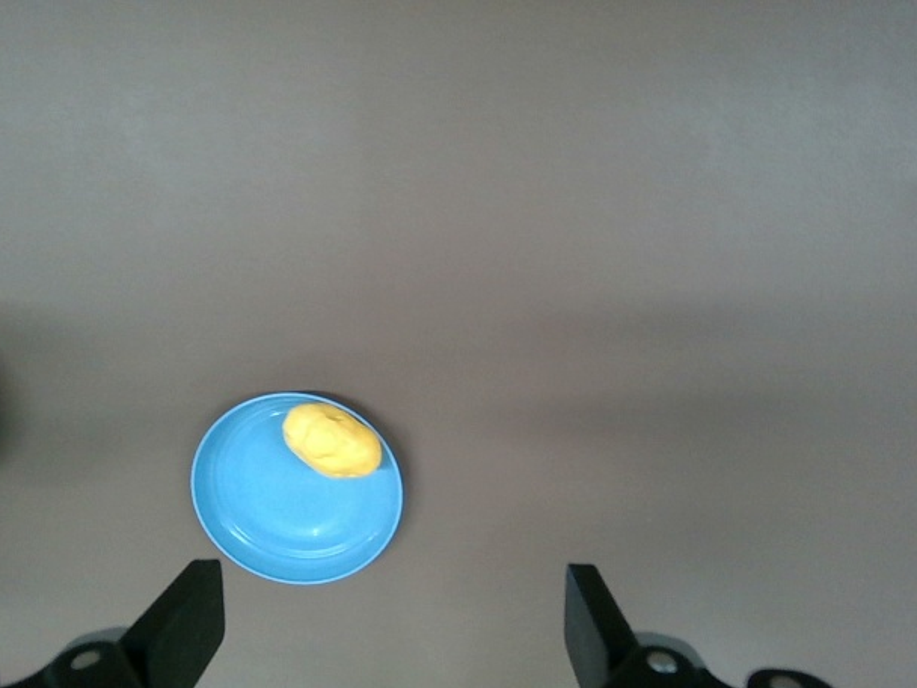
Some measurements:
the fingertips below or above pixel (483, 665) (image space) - Above.
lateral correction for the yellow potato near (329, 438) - Left.
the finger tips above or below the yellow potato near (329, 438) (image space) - Below.
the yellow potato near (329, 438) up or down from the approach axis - Down.
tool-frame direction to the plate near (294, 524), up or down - Down.
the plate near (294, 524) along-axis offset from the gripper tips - 0.396 meters.
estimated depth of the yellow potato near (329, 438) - 0.497 meters.
